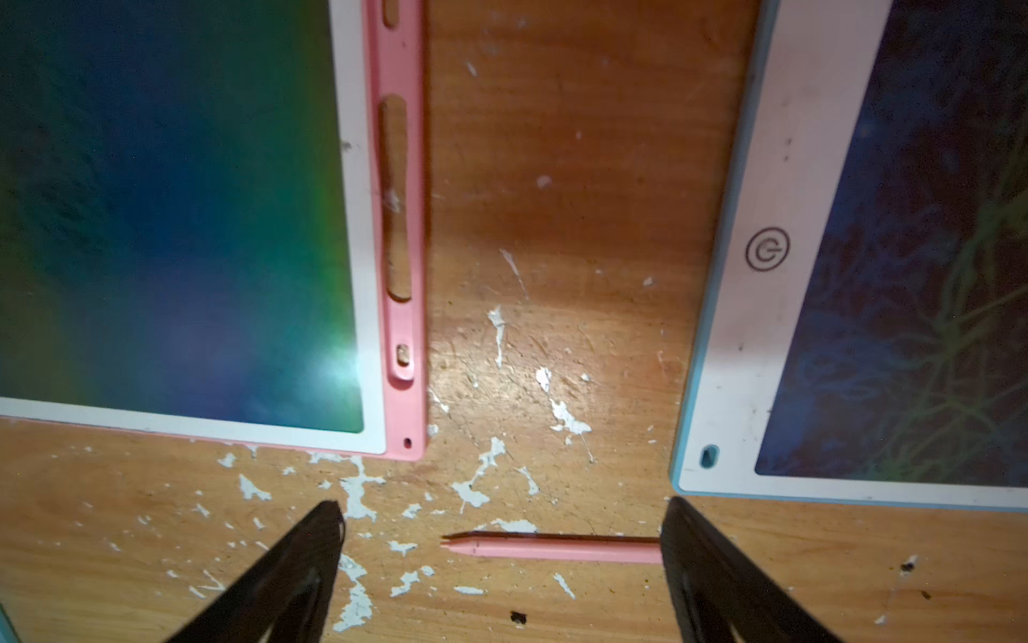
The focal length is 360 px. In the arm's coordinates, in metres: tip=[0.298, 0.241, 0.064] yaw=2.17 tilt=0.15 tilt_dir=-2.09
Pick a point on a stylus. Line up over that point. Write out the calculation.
Stylus: at (556, 547)
Where the gripper would land: (515, 407)
Error right in the image ≈ 0.020 m
Error up in the image ≈ -0.067 m
Image right, in the arm's axes = (cos(yaw), sin(yaw)) = (cos(2.17), sin(2.17)) = (-0.564, 0.826)
Image up, in the arm's axes = (-sin(yaw), cos(yaw)) = (-0.826, -0.564)
Move = error right × image right + error up × image up = 0.020 × (-0.564, 0.826) + (-0.067) × (-0.826, -0.564) = (0.044, 0.054) m
Goal = tip + move = (0.298, 0.241) + (0.044, 0.054) = (0.342, 0.295) m
Distance to move = √(0.044² + 0.054²) = 0.070 m
Lined up before moving (within 0.02 m)? 0.070 ≥ 0.02, so no
